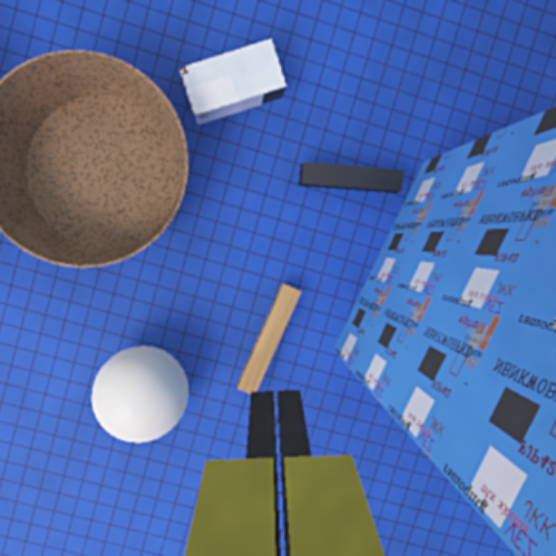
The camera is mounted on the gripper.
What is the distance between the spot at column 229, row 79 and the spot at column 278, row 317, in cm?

About 18cm.

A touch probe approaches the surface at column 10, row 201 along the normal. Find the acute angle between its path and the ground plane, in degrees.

About 12 deg.

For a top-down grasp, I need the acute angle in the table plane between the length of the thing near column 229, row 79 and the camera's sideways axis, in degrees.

About 18 deg.

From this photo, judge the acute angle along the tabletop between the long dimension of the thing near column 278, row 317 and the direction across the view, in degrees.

About 66 deg.

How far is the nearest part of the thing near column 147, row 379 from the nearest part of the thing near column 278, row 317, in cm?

About 4cm.

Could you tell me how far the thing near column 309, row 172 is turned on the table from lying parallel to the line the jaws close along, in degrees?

About 7 deg.

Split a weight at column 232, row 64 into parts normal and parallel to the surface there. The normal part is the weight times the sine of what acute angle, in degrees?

About 90 deg.

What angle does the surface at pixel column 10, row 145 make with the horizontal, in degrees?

About 77 deg.

